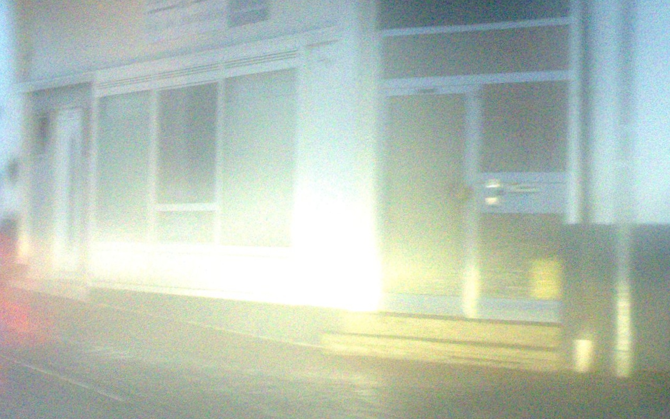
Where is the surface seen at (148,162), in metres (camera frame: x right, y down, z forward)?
(-2.03, -0.51, 19.69)

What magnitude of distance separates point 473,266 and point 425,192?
2.72 ft

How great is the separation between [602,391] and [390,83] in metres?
3.96

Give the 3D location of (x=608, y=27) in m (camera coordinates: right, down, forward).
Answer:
(2.00, -1.32, 13.35)

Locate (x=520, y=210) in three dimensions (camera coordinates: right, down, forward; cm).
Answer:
(153, 1, 1499)

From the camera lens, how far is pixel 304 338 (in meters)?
16.6

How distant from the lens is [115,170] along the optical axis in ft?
68.4

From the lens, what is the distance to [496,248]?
49.6 feet

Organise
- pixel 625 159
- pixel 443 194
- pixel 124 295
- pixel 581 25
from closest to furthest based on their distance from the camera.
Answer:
pixel 625 159
pixel 581 25
pixel 443 194
pixel 124 295

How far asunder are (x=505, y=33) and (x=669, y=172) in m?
2.57

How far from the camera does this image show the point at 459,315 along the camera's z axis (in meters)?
15.3

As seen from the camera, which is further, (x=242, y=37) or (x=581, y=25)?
(x=242, y=37)

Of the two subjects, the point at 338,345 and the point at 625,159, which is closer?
the point at 625,159

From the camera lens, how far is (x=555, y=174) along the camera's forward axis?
14.8 metres

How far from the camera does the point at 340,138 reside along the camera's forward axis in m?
16.2

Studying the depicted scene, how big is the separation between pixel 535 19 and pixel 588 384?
132 inches

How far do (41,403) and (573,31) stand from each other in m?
5.21

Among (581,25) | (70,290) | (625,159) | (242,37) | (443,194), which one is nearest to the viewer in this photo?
(625,159)

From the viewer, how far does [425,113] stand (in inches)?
627

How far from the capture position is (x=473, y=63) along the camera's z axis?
15.4 meters

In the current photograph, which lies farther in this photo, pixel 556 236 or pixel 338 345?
pixel 338 345

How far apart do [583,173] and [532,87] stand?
4.02ft

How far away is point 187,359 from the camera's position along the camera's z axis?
16.1 metres
